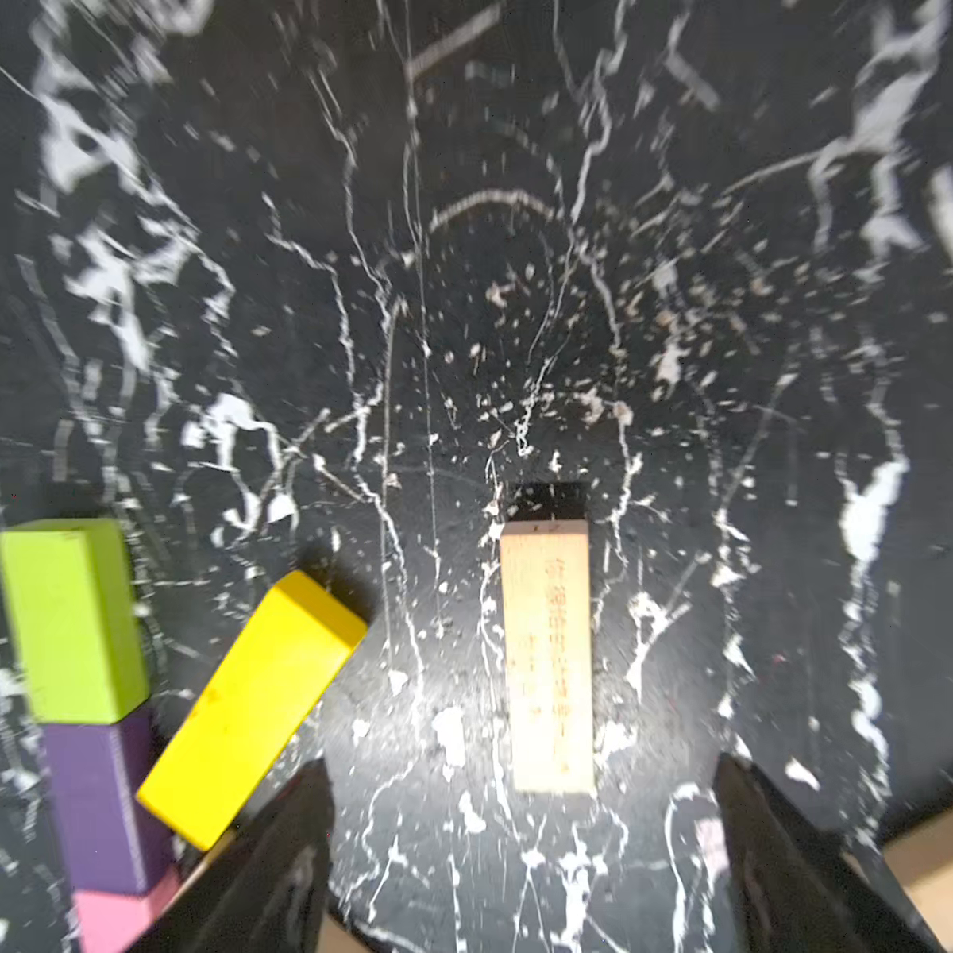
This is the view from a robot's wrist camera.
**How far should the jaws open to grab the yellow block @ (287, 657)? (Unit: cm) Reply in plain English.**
The span of the yellow block @ (287, 657) from edge to edge is 2.8cm.

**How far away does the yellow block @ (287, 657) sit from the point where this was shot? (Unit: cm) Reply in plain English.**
From the lens, the yellow block @ (287, 657) is about 15.4cm away.

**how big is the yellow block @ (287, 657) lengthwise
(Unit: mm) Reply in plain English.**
Tip to tip, the yellow block @ (287, 657) measures about 90mm.

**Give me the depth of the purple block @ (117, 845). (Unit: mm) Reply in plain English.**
From the lens, the purple block @ (117, 845) is about 174mm away.

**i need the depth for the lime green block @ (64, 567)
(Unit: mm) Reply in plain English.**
The camera sees the lime green block @ (64, 567) at a depth of 157mm.

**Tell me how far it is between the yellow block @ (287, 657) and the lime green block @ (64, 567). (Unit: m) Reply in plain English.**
A straight line from the yellow block @ (287, 657) to the lime green block @ (64, 567) would be 0.071m long.

